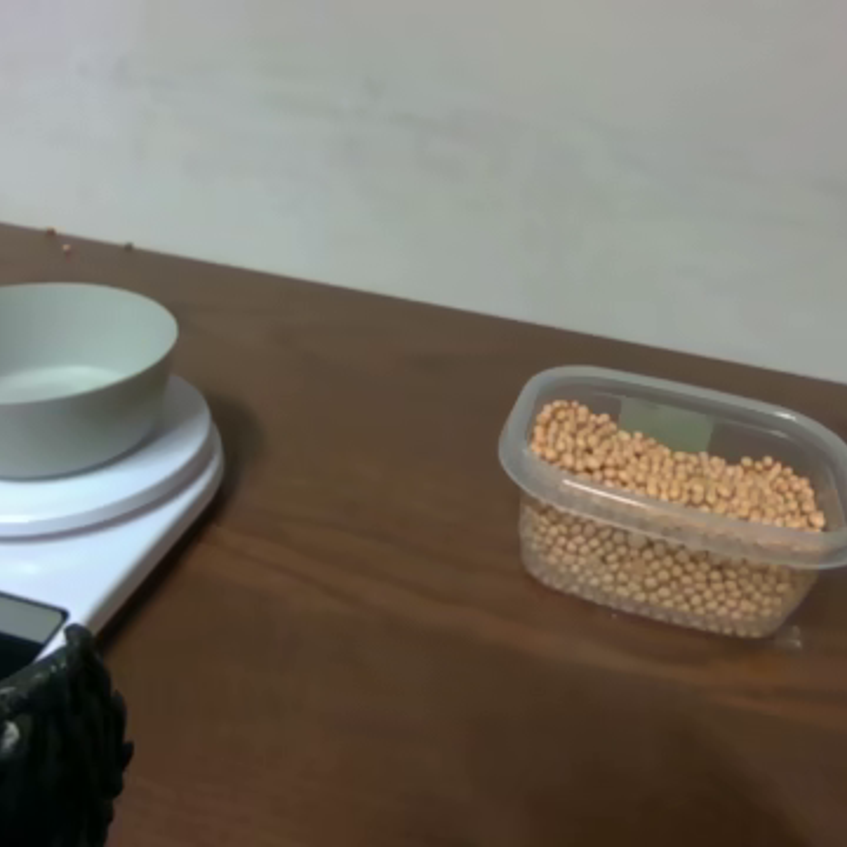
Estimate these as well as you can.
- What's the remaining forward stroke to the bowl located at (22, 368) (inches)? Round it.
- 11 inches
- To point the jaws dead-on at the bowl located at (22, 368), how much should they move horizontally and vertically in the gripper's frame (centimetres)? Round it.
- Left by 23 centimetres / down by 6 centimetres
